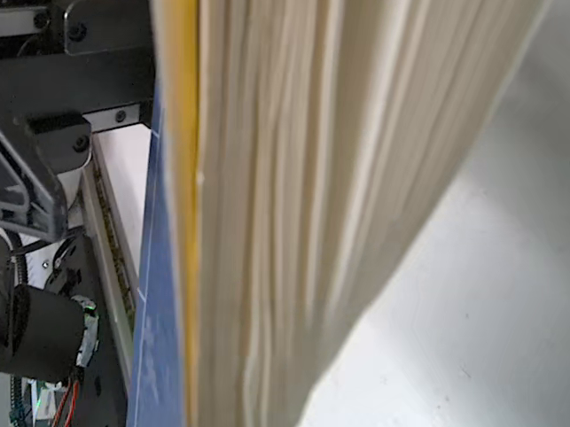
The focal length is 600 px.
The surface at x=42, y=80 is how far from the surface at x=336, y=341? The vector from the surface at x=336, y=341 to the surface at x=42, y=80 has a length of 18.2 cm.
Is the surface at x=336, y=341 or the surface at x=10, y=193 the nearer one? In this photo, of the surface at x=336, y=341 and the surface at x=10, y=193, the one closer to the camera is the surface at x=336, y=341.
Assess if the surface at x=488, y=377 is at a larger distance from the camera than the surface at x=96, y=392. no
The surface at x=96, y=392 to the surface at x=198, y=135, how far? In the real scene, the surface at x=96, y=392 and the surface at x=198, y=135 are separated by 40.9 cm, point to point.
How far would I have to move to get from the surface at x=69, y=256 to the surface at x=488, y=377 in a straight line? distance from the surface at x=69, y=256 to the surface at x=488, y=377 is roughly 39.8 cm
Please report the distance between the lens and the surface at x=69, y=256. The estimated depth of the surface at x=69, y=256 from the camera is 54.3 cm.
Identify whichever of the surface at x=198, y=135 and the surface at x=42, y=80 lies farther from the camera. Of the two, the surface at x=198, y=135 and the surface at x=42, y=80, the farther is the surface at x=42, y=80.
